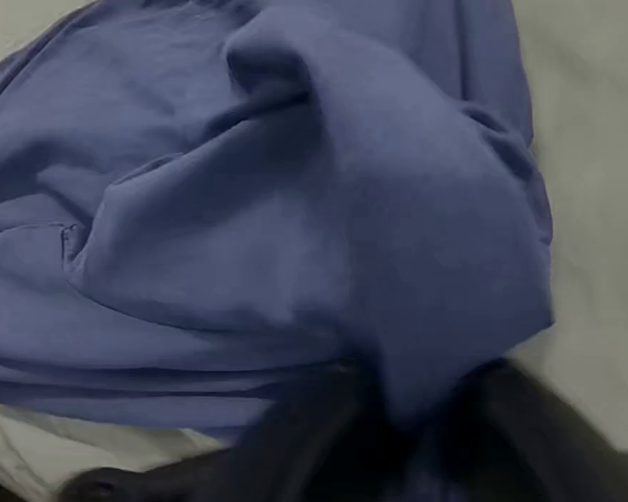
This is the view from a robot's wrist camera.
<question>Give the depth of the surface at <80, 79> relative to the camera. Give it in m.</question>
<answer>0.217 m.</answer>
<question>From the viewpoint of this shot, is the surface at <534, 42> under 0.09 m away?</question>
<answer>No.</answer>
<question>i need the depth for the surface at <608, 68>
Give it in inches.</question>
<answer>4.6 in.</answer>
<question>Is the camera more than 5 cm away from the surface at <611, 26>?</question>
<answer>Yes.</answer>
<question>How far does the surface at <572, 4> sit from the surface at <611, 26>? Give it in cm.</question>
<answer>2.1 cm.</answer>
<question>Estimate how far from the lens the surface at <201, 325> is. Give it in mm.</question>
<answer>148 mm.</answer>
